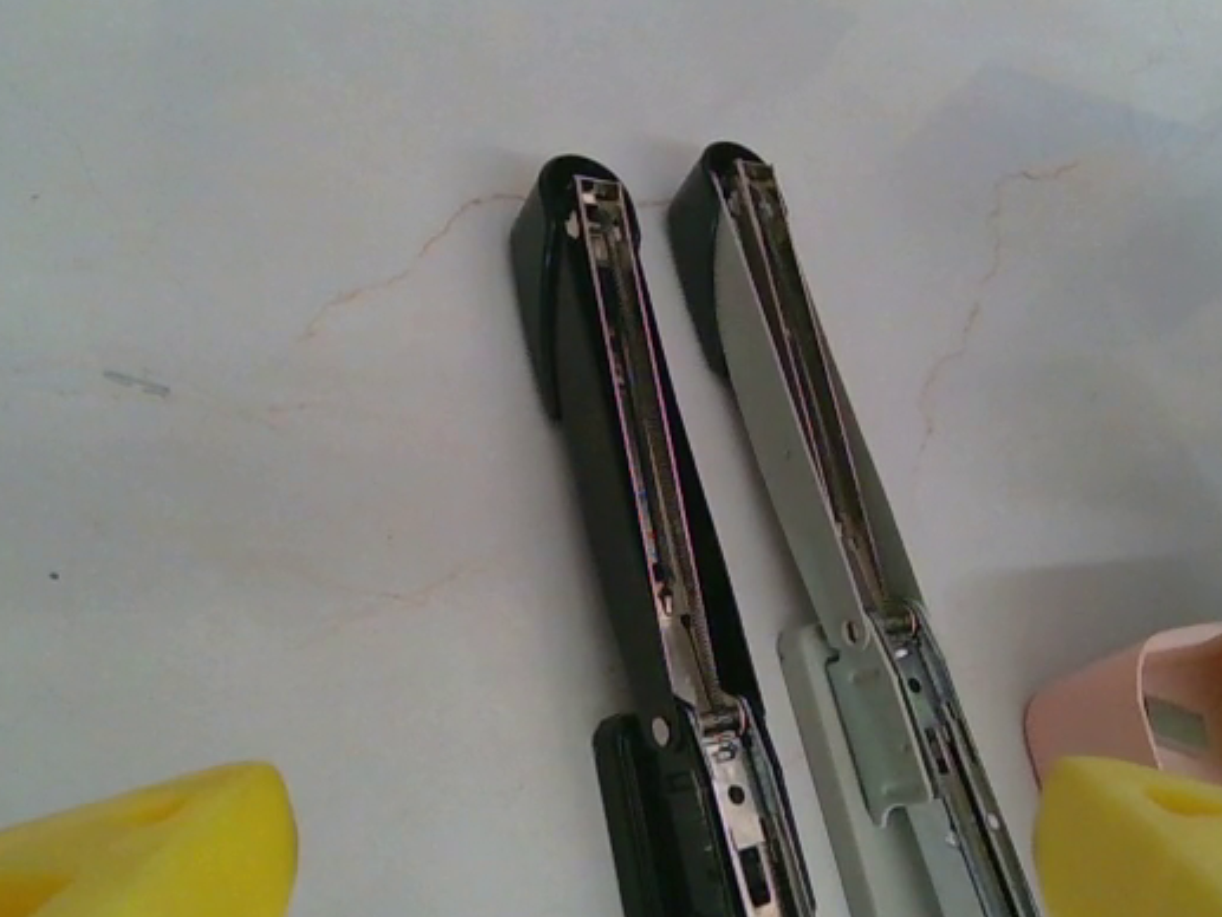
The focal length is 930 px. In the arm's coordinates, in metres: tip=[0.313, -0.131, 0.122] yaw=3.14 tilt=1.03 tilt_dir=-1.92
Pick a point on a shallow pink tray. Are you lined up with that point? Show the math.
Shallow pink tray: pixel (1201, 674)
Where the gripper would land if lowered vertically: (393, 878)
Error right in the picture ≈ 0.257 m
Error up in the picture ≈ 0.066 m
Picture right, in the arm's axes = (cos(yaw), sin(yaw)) = (cos(3.14), sin(3.14)) = (-1.000, 0.002)
Picture up, in the arm's axes = (-sin(yaw), cos(yaw)) = (-0.002, -1.000)
Move = error right × picture right + error up × picture up = 0.257 × (-1.000, 0.002) + 0.066 × (-0.002, -1.000) = (-0.257, -0.065) m
Goal = tip + move = (0.313, -0.131) + (-0.257, -0.065) = (0.056, -0.196) m
Length of the move = √((-0.257)² + (-0.065)²) = 0.265 m
Lined up (within 0.02 m)? 0.265 ≥ 0.02, so no
